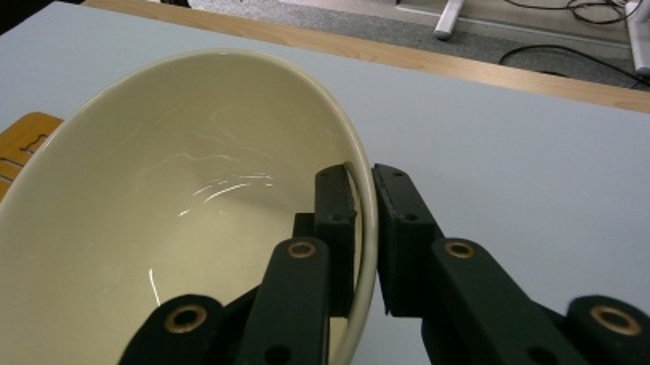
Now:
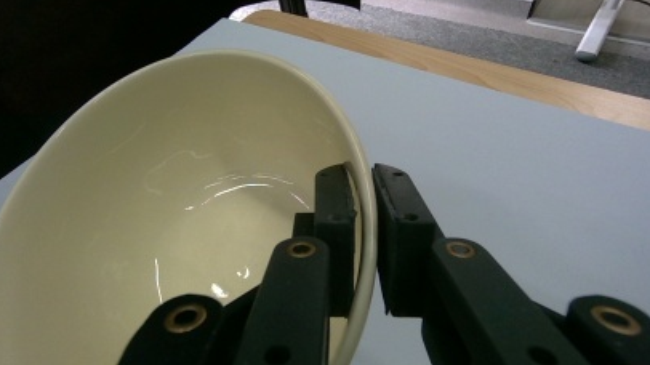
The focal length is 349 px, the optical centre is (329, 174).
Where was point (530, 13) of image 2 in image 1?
[398, 0]
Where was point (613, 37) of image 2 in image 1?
[463, 18]
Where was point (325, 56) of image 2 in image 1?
[151, 29]
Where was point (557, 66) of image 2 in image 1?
[422, 44]
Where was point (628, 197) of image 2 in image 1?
[357, 108]
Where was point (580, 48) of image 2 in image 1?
[437, 28]
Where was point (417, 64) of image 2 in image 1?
[234, 33]
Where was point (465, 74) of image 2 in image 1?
[271, 37]
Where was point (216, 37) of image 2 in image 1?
[48, 18]
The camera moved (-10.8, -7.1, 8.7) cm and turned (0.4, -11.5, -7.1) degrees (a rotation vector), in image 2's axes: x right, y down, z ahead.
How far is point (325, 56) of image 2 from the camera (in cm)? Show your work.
Match in image 1: (151, 29)
Lens distortion: small
Corrected for the turn = (151, 29) rotated by (-0.4, 11.5, 7.1) degrees = (249, 27)
Disparity in x = 249 − 325 = -76 px
Pixels from centre = 249 − 329 = -80 px
Depth = (focal length × move right − pixels from centre × move ahead) / disparity = (349 × (-10.8) − (-80) × 8.7) / (-76) = (-3769.2 − (-696)) / (-76) = -3073.2 / (-76) = 40.4 cm
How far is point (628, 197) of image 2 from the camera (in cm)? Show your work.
Match in image 1: (357, 108)
Lens distortion: small
Corrected for the turn = (357, 108) rotated by (-0.4, 11.5, 7.1) degrees = (438, 117)
Disparity in x = 438 − 628 = -190 px
Pixels from centre = 438 − 329 = 109 px
Depth = (focal length × move right − pixels from centre × move ahead) / disparity = (349 × (-10.8) − 109 × 8.7) / (-190) = (-3769.2 − 948.3) / (-190) = -4717.5 / (-190) = 24.8 cm
